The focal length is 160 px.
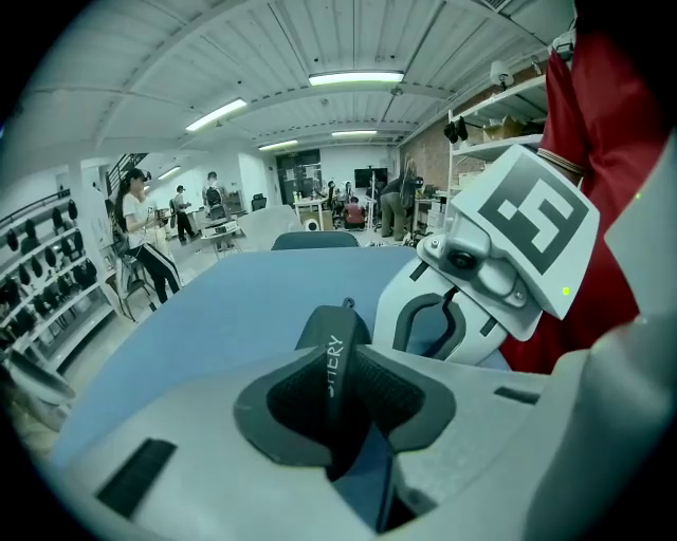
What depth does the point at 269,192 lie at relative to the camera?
492.0 centimetres

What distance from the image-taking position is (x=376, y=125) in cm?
355.1

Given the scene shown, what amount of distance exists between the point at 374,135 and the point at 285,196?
11.782 ft

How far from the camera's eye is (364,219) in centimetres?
374.7

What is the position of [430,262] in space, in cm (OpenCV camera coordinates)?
(6.9, -0.4, 11.3)

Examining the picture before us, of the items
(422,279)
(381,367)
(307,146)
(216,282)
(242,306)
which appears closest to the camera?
(381,367)

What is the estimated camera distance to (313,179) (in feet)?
16.59

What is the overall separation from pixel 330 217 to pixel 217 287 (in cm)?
347.0

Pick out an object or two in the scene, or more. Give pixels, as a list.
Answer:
- glasses case [326, 325]

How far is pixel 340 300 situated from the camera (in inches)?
10.49

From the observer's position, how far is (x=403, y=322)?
0.12m

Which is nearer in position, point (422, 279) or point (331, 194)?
point (422, 279)

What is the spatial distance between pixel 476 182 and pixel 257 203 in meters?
5.19

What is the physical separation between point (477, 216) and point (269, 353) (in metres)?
0.25

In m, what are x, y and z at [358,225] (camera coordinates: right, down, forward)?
(0.442, -1.041, 3.823)

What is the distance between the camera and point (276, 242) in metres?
0.56

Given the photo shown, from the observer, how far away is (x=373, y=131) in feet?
11.59

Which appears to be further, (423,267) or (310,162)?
(310,162)
